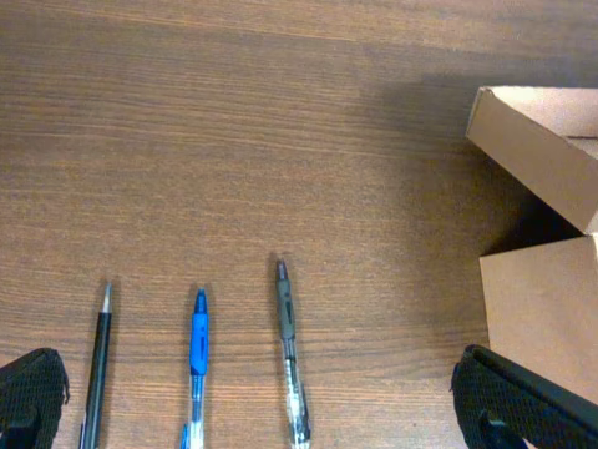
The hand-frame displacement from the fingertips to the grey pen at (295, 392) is 0.8 inches to the right, 6.0 inches down and 5.1 inches forward.
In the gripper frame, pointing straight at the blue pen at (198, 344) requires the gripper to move down.
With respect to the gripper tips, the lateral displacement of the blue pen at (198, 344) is 1.8 inches to the left.
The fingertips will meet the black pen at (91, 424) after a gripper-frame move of 4.5 inches to the left, 6.3 inches down and 4.2 inches forward.
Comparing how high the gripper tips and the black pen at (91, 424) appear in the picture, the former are higher.
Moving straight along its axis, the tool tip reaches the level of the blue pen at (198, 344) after 5.5 inches.
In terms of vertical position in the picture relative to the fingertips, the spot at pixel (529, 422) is further down.
